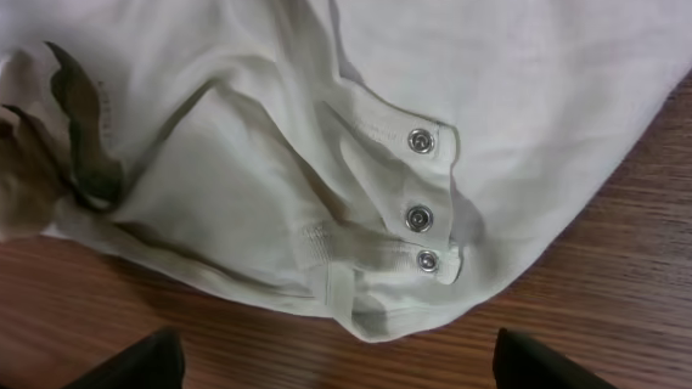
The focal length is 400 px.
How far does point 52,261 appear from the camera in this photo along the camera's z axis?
0.287 m

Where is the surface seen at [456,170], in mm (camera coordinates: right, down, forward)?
(40, -9, 144)

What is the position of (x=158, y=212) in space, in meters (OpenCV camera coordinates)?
(-0.098, 0.009, 0.206)

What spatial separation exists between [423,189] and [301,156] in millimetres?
55

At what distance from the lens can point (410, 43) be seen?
13.3 centimetres

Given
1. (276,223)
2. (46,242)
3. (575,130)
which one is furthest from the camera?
(46,242)

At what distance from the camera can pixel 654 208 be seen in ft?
0.424

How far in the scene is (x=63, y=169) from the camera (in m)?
0.223

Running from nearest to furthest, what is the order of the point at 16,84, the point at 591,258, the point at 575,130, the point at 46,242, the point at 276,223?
1. the point at 575,130
2. the point at 591,258
3. the point at 276,223
4. the point at 16,84
5. the point at 46,242

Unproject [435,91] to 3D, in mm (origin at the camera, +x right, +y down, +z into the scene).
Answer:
(31, -35, 136)

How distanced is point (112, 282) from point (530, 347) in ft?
0.905

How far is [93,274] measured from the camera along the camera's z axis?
0.899ft

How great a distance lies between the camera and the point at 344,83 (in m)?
0.147

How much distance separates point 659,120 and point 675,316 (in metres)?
0.075

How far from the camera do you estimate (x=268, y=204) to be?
18.0 centimetres

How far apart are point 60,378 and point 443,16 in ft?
1.533

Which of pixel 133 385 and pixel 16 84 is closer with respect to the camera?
pixel 133 385

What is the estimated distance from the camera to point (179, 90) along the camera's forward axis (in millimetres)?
172

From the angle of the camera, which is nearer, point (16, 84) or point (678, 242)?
point (678, 242)

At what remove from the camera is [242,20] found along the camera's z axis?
14.9 cm

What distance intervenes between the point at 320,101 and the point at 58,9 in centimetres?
13.5

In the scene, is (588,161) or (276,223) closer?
(588,161)

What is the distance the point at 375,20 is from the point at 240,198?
0.326 ft
